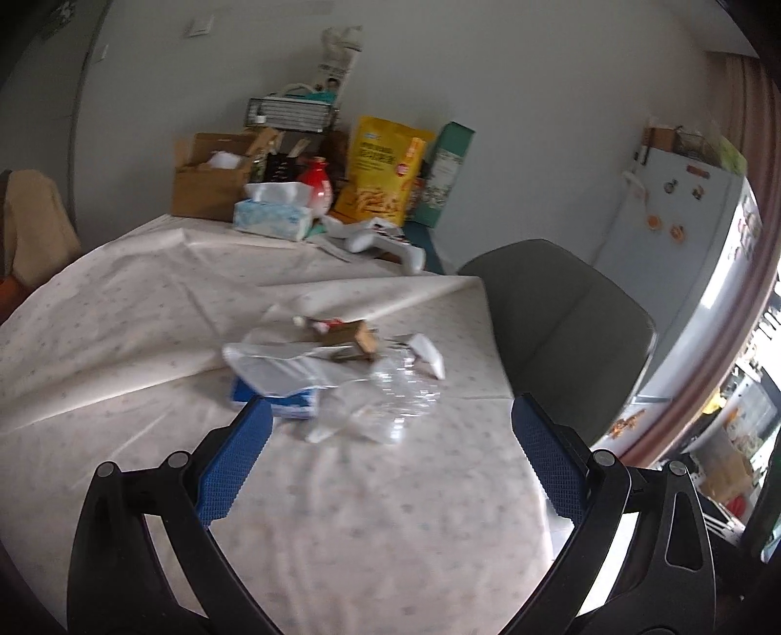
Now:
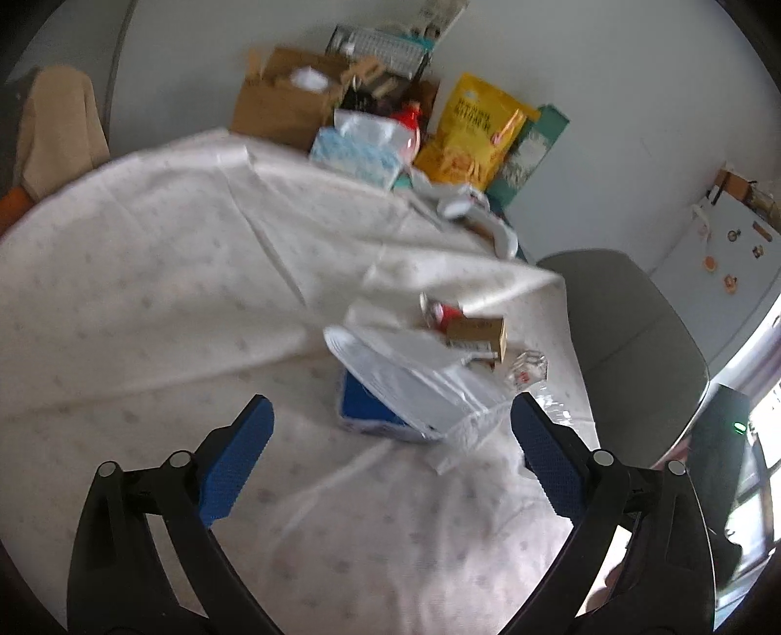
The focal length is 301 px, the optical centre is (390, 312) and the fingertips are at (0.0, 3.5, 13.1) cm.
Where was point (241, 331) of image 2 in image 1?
[173, 356]
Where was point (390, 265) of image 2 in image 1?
[287, 300]
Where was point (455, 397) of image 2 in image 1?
[306, 378]
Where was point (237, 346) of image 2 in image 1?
[170, 365]
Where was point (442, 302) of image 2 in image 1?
[329, 319]
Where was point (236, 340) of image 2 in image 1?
[169, 362]
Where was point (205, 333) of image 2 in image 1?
[151, 359]
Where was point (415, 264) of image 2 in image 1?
[307, 295]
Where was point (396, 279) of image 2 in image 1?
[292, 309]
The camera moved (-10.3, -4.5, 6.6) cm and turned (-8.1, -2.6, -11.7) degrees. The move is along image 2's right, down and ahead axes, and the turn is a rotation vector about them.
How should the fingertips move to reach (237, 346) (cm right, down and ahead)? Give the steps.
Match in image 1: (170, 365)
Lens distortion: large, but it has little effect on this depth
With the camera's turn undone = (170, 365) rotated by (8.1, 2.6, 11.7) degrees = (189, 279)
Disparity in y = 279 - 346 = -67 px
Pixels from centre = 279 - 312 = -33 px
Depth = (focal length * move down - pixels from centre * move ahead) / disparity = (301 * (-4.5) - (-33) * 6.6) / (-67) = (-1354.5 - (-217.8)) / (-67) = -1136.7 / (-67) = 17.0 cm
Right of the camera: about -9.6 cm
Down from the camera: about 2.1 cm
Offset = (right, down, depth) - fingertips = (-9.6, 2.1, 17.0) - (0.0, 3.5, 13.1) = (-9.6, -1.4, 3.9) cm
Is that point where the fingertips would close? no
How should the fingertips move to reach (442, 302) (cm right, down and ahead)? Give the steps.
Match in image 1: (329, 319)
Lens distortion: small
With the camera's turn undone = (329, 319) rotated by (8.1, 2.6, 11.7) degrees = (347, 265)
Disparity in x = 347 - 442 = -95 px
Pixels from centre = 347 - 390 = -43 px
Depth = (focal length * move right - pixels from centre * move ahead) / disparity = (301 * (-10.3) - (-43) * 6.6) / (-95) = (-3100.3 - (-283.8)) / (-95) = -2816.5 / (-95) = 29.6 cm
Right of the camera = (x - centre x) * depth / focal length = (442 - 390) * 29.6 / 301 = 5.1 cm
Down from the camera = (y - centre y) * depth / focal length = (302 - 312) * 29.6 / 301 = -1.0 cm
Offset = (right, down, depth) - fingertips = (5.1, -1.0, 29.6) - (0.0, 3.5, 13.1) = (5.1, -4.5, 16.5) cm
Is that point where the fingertips would close? no
